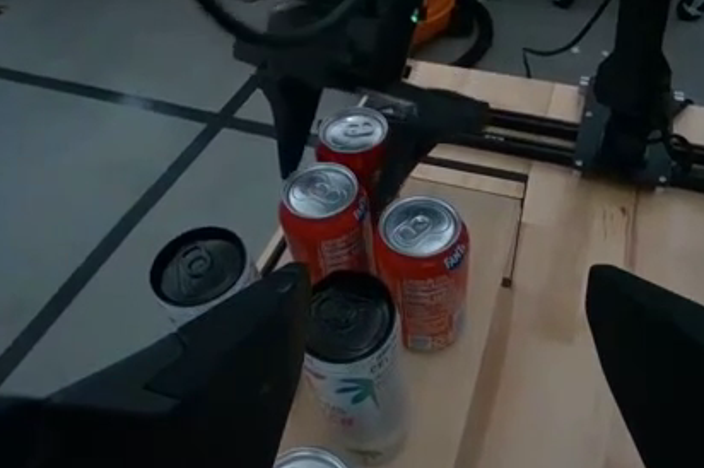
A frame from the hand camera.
- If I wanted my jaws lined up with the black-topped can at <204, 269>, how far would I slide sideways? Measure in centimetres.
- Left by 12.2 cm.
- How much more forward travel do the fingers need to be level with the black-topped can at <204, 269>? Measure in centimetres.
- Approx. 17.8 cm.
- Is the red can at <325, 205> located on the left relative to the gripper in this image? (yes/no)
- Yes.
- What forward distance along the gripper's axis separates the fingertips from the red can at <325, 205>? Measure in centimetres.
- Approx. 23.9 cm.
